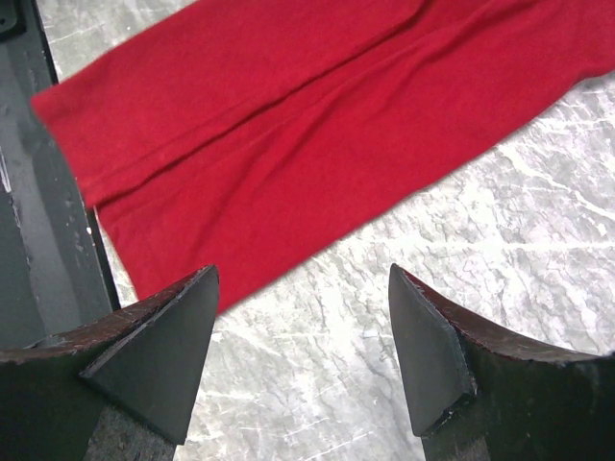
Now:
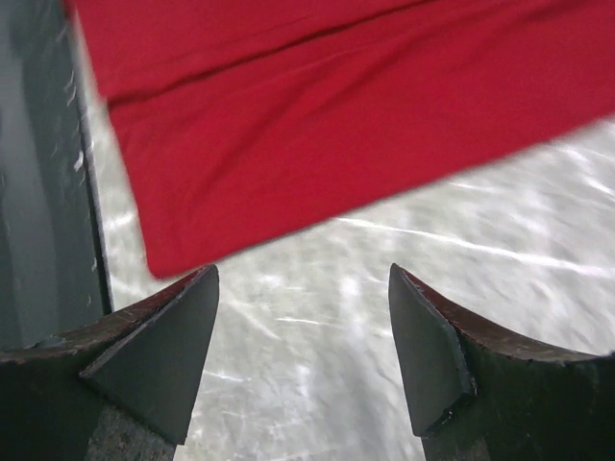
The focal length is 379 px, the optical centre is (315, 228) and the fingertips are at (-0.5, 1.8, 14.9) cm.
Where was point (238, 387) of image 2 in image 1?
[250, 403]
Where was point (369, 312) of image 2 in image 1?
[351, 317]
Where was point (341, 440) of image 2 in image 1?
[348, 436]
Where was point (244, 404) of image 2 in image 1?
[258, 418]
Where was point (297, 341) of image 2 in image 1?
[294, 353]
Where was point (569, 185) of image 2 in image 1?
[505, 176]
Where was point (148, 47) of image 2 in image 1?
[120, 154]
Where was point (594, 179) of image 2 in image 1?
[525, 166]
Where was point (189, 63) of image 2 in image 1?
[157, 159]
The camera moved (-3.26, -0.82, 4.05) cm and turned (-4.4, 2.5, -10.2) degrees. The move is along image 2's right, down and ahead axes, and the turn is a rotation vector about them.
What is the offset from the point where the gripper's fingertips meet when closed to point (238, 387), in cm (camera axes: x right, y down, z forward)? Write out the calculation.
Match in image 1: (250, 403)
Lens distortion: small
Without the rotation = (250, 403) rotated by (4.4, -2.5, 10.2) degrees = (208, 355)
Parallax in y = 355 - 387 = -32 px
Pixels from centre = 355 - 228 = 127 px
Depth = (focal length * move down - pixels from centre * move ahead) / parallax = (379 * (-0.82) - 127 * 4.05) / (-32) = (-310.78 - 514.35) / (-32) = -825.13 / (-32) = 25.8 cm
Right of the camera = (x - centre x) * depth / focal length = (238 - 315) * 25.8 / 379 = -5.2 cm
Down from the camera = (y - centre y) * depth / focal length = (387 - 228) * 25.8 / 379 = 10.8 cm
Offset = (right, down, depth) - fingertips = (-5.2, 10.8, 25.8) - (-0.5, 1.8, 14.9) = (-4.7, 9.0, 10.9) cm
Would the fingertips close on that exact spot? no
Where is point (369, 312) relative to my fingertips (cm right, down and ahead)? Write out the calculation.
Match in image 1: (351, 317)
Lens distortion: small
Without the rotation = (351, 317) rotated by (4.4, -2.5, 10.2) degrees = (321, 290)
Parallax in x = 321 - 369 = -48 px
Pixels from centre = 321 - 315 = 6 px
Depth = (focal length * move right - pixels from centre * move ahead) / parallax = (379 * (-3.26) - 6 * 4.05) / (-48) = (-1235.54 - 24.3) / (-48) = -1259.84 / (-48) = 26.2 cm
Right of the camera = (x - centre x) * depth / focal length = (369 - 315) * 26.2 / 379 = 3.7 cm
Down from the camera = (y - centre y) * depth / focal length = (312 - 228) * 26.2 / 379 = 5.8 cm
Offset = (right, down, depth) - fingertips = (3.7, 5.8, 26.2) - (-0.5, 1.8, 14.9) = (4.2, 4.0, 11.3) cm
Would the fingertips close on that exact spot? no
